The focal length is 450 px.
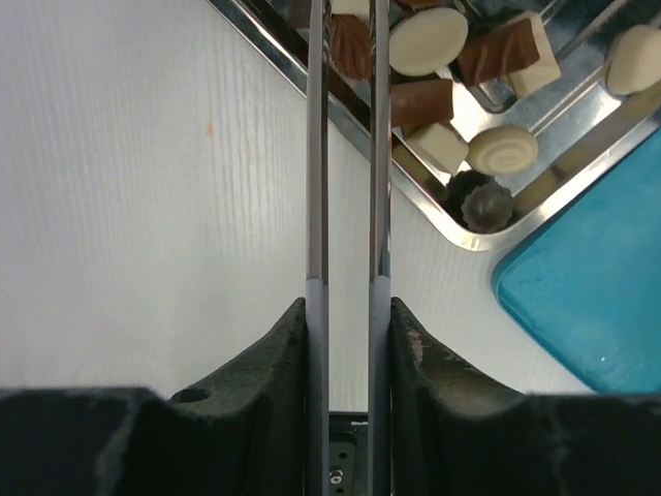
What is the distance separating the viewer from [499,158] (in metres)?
0.236

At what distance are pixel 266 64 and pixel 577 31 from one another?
161 millimetres

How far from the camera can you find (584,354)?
30.9 cm

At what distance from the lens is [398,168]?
0.802 ft

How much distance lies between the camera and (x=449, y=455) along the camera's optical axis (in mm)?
50

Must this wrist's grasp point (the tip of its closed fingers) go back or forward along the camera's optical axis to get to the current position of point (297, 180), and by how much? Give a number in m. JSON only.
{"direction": "forward", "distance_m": 0.108}

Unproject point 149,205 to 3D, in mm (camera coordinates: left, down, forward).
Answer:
(104, -25, 264)

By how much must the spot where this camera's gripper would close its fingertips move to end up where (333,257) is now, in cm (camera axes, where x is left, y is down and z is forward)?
(0.4, -1.3, 12.9)

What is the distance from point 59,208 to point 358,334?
0.197 metres

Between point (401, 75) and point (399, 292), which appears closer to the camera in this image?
point (401, 75)

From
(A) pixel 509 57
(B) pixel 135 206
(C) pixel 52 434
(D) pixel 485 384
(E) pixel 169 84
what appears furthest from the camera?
(B) pixel 135 206

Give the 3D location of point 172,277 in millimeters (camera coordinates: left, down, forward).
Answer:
(98, 18, 284)

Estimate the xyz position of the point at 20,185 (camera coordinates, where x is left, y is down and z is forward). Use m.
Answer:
(0.174, -0.035, 0.259)

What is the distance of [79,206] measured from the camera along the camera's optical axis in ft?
0.866

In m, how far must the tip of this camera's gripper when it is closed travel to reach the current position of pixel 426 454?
0.085

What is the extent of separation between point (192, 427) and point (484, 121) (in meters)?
0.238

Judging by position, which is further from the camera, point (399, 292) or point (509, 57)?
point (399, 292)

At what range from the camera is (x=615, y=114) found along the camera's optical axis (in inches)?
9.37

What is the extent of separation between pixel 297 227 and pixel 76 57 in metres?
0.142

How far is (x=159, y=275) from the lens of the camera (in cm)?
28.3

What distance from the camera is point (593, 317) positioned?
0.294m

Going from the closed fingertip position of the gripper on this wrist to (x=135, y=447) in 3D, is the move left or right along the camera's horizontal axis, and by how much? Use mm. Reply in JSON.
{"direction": "left", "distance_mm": 21}

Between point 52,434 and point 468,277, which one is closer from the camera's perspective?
point 52,434

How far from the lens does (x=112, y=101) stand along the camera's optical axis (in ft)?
0.784

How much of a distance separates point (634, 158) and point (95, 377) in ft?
1.229

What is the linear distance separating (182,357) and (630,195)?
30.6cm

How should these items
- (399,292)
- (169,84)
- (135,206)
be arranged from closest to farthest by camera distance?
(169,84) < (135,206) < (399,292)
